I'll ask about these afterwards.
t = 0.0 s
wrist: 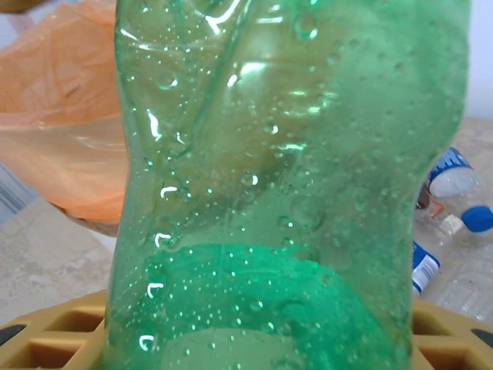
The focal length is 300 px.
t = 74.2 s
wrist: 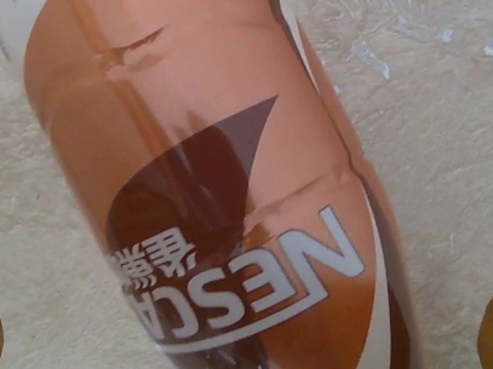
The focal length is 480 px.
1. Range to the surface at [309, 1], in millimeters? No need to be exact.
135 mm
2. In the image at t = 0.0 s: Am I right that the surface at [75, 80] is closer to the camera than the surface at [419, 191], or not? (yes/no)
yes
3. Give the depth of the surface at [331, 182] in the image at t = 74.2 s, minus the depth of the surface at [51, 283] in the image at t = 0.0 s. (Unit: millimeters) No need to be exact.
-361 mm
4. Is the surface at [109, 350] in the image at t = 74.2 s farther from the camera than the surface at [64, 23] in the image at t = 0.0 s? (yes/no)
no
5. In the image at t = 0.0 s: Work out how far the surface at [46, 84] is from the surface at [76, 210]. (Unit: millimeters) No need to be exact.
144 mm
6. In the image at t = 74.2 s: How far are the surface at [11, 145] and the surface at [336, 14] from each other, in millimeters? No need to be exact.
105 mm
